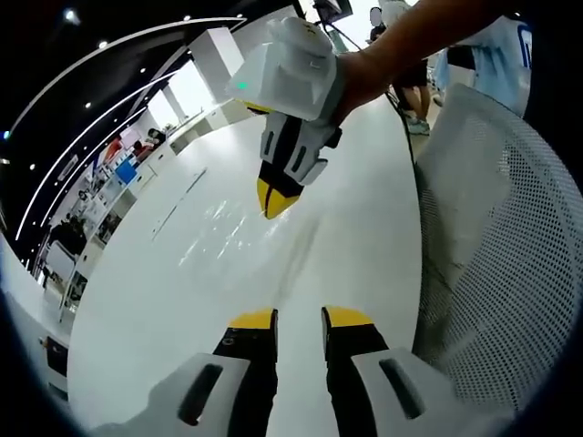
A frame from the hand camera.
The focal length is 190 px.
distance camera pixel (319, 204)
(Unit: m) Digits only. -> 0.284
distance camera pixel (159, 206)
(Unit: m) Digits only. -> 0.541
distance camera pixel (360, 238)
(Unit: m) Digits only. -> 0.222
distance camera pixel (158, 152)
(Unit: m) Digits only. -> 1.927
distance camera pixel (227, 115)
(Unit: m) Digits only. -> 3.191
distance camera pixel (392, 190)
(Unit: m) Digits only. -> 0.252
